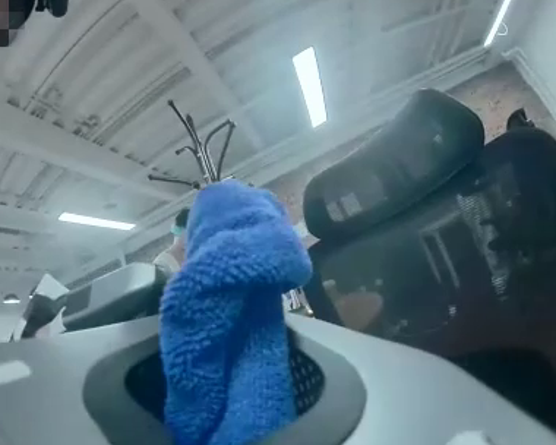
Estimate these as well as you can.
Is the cloth near x=228, y=311 more in the foreground than point x=119, y=113? Return a boolean. Answer: true
Please compute the straight-line distance between point x=375, y=286 and point x=419, y=79. A rough figure will do. Answer: 12 feet
Can you measure the cloth near x=228, y=311 to point x=309, y=73? A rough figure will do. Answer: 7 feet
Roughly how far is point x=408, y=119 from point x=183, y=72 in the actual scene? A rough figure will do. Answer: 7 feet
What depth would a depth sensor at the camera report for point x=419, y=79? A rough figure will do. Answer: 9 feet
Give the depth of point x=309, y=73 relative to the camera. A rough figure will do. Answer: 5 feet
distance from camera to point x=183, y=72? A rough figure will do. Answer: 5 feet
Which is nearer in depth, point x=375, y=286 or point x=408, y=119? Answer: point x=408, y=119
